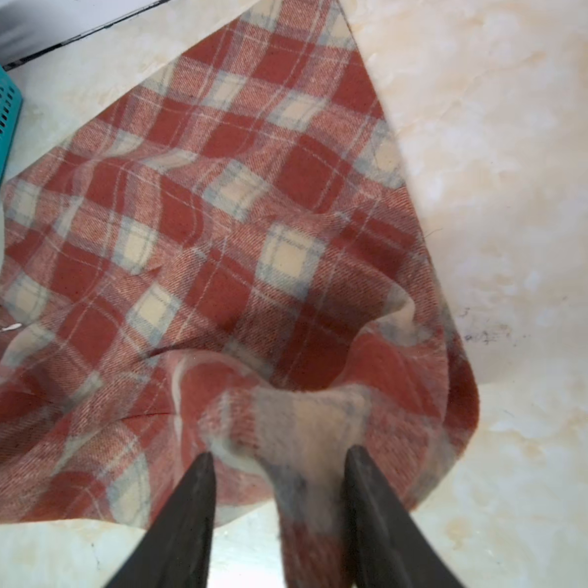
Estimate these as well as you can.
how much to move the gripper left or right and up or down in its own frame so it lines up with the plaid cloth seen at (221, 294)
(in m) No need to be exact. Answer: left: 0.04 m and down: 0.04 m
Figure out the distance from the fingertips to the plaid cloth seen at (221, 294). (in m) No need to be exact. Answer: 0.17 m
